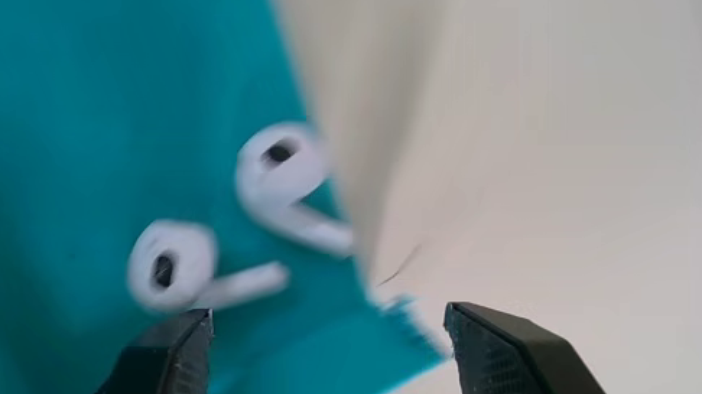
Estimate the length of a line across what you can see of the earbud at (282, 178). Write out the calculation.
Real size ≈ 2.9 cm
Endpoints: (266, 129), (305, 244)
Size in pixels = √((305 - 266)² + (244 - 129)²) = 121 px
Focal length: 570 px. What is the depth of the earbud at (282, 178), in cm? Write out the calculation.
Depth = focal length × real size / size in pixels = 570 × 2.9 / 121 = 13.7 cm
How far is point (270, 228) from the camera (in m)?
0.14
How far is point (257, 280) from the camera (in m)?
0.14
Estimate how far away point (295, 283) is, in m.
0.14
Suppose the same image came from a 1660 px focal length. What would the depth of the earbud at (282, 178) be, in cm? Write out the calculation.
Depth = focal length × real size / size in pixels = 1660 × 2.9 / 121 = 39.8 cm
